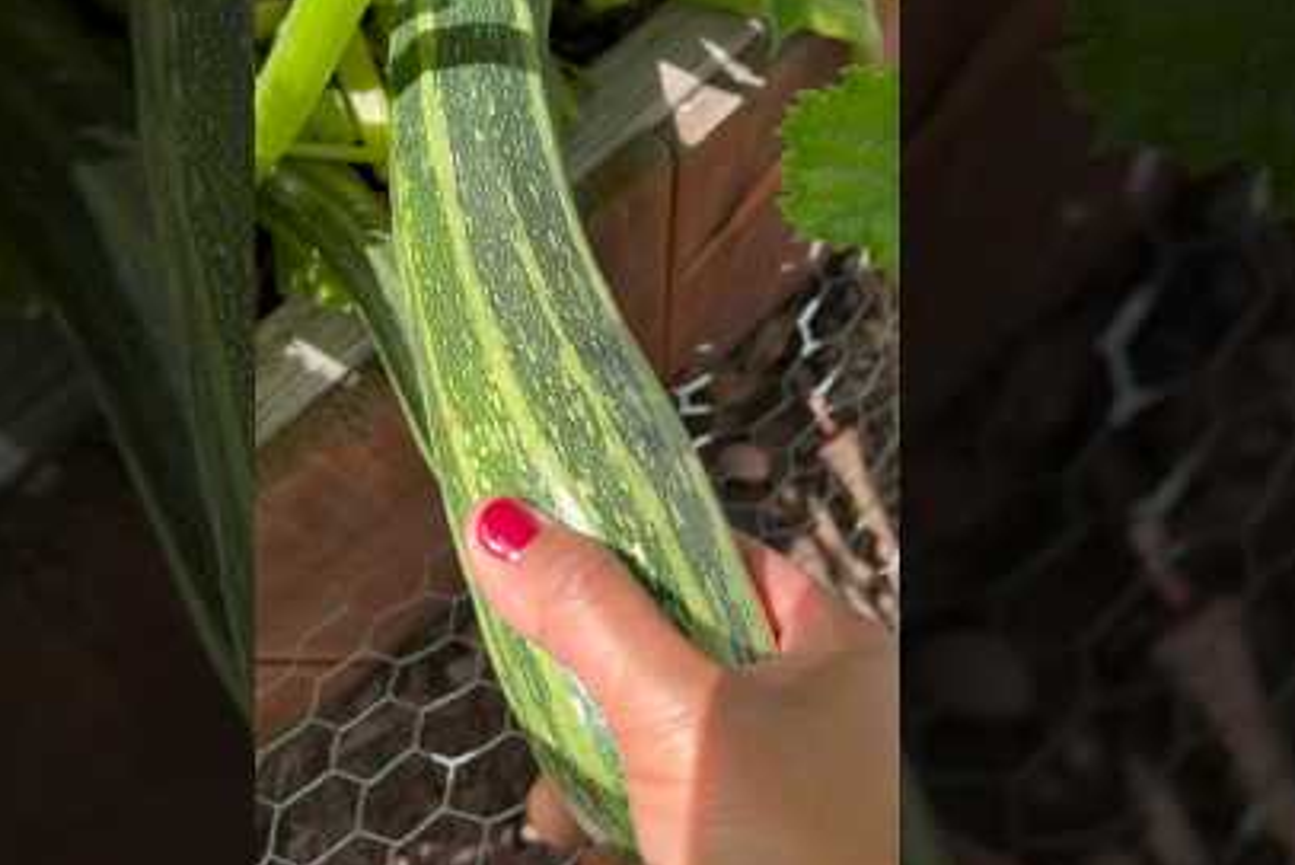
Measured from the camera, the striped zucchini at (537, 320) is 118.6 cm away.
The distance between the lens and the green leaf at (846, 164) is 112.5 cm.
